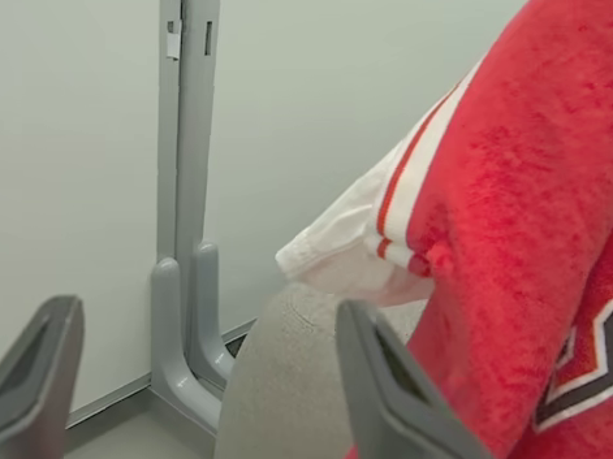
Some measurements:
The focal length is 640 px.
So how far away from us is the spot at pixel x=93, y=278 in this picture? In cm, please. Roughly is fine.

67

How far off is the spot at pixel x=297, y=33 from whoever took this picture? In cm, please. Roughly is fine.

82

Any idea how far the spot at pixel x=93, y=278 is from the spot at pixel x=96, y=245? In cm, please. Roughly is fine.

4

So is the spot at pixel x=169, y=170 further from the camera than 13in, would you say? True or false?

True

